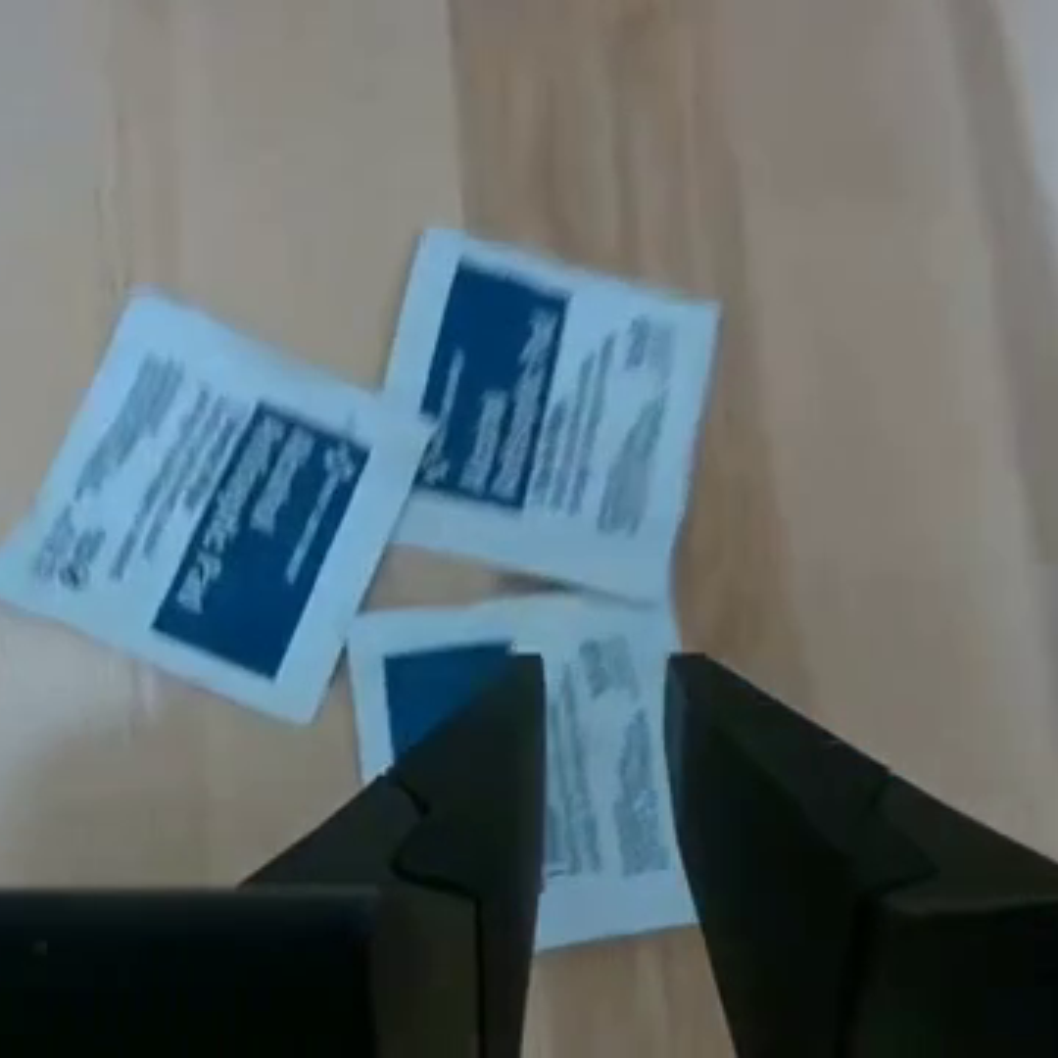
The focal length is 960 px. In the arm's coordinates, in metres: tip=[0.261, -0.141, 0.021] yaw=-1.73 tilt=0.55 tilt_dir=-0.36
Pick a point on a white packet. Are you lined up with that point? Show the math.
White packet: pixel (195, 545)
Going straight down, the gripper lands at: (565, 707)
Offset right in the picture ≈ -0.054 m
Offset up in the picture ≈ 0.024 m
Picture right, in the arm's axes = (cos(yaw), sin(yaw)) = (cos(-1.73), sin(-1.73)) = (-0.159, -0.987)
Picture up, in the arm's axes = (-sin(yaw), cos(yaw)) = (0.987, -0.159)
Move = offset right · picture right + offset up · picture up = -0.054 · (-0.159, -0.987) + 0.024 · (0.987, -0.159) = (0.032, 0.049) m
New position = tip + move = (0.261, -0.141) + (0.032, 0.049) = (0.293, -0.092) m
Length of the move = √(0.032² + 0.049²) = 0.059 m
Lined up (within 0.02 m)? 0.059 ≥ 0.02, so no
